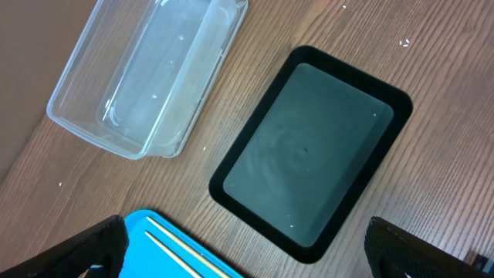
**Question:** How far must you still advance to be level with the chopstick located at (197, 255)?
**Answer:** Looks like 20.8 cm.

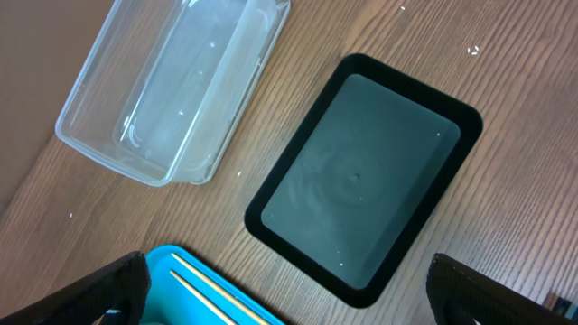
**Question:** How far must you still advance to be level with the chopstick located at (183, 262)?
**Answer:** Looks like 24.6 cm.

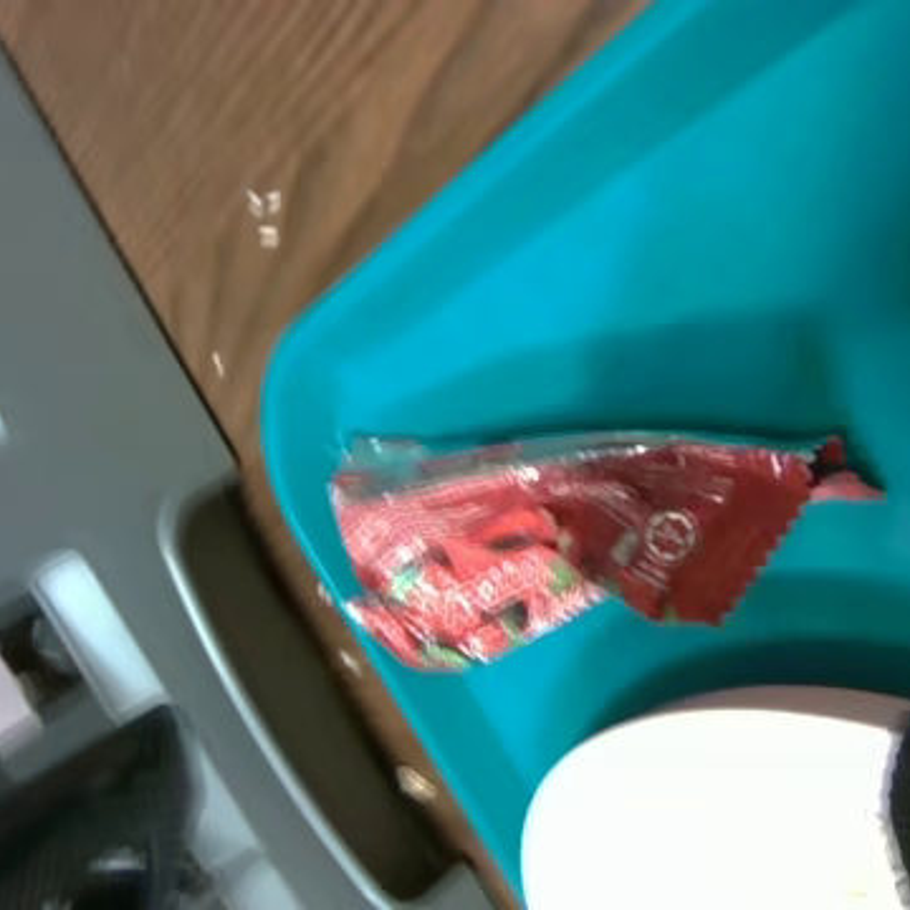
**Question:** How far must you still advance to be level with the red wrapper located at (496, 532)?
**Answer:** Looks like 7.1 cm.

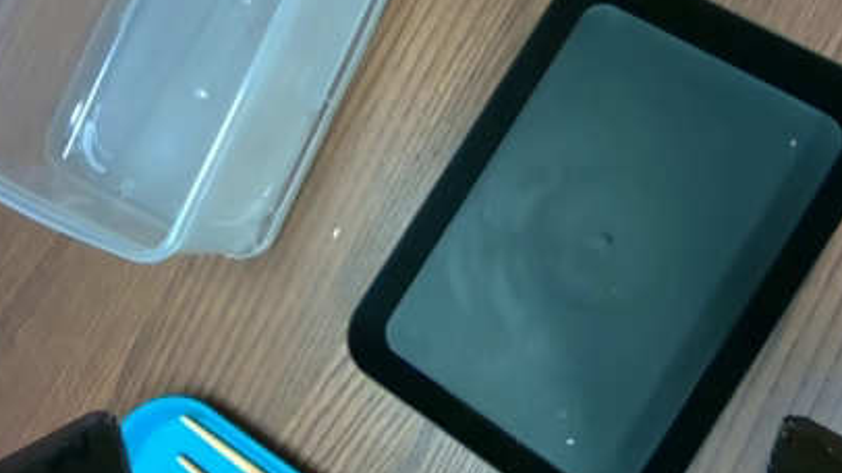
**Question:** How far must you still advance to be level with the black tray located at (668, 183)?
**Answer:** Looks like 28.4 cm.

